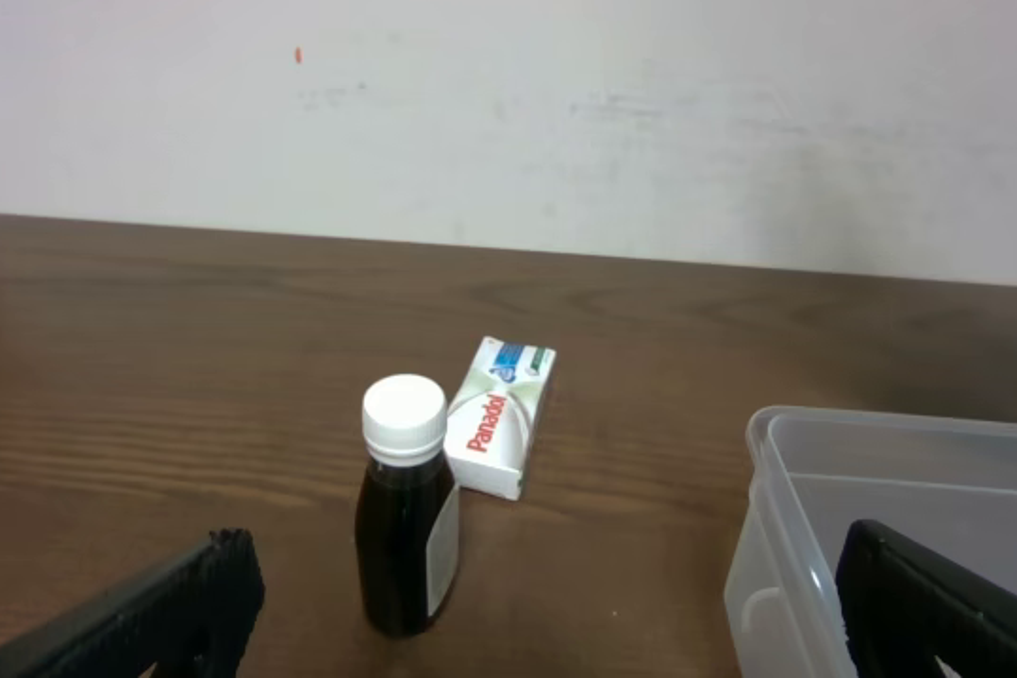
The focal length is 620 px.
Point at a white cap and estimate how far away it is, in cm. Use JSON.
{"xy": [402, 401], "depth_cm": 21.9}
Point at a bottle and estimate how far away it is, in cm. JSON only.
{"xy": [406, 518], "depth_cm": 22.4}
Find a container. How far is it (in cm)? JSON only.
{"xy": [1010, 495], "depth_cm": 26.7}
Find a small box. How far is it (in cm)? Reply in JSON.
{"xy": [499, 401], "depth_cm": 35.7}
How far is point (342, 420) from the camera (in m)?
0.380
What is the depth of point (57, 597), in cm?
26.3
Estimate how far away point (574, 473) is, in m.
0.356
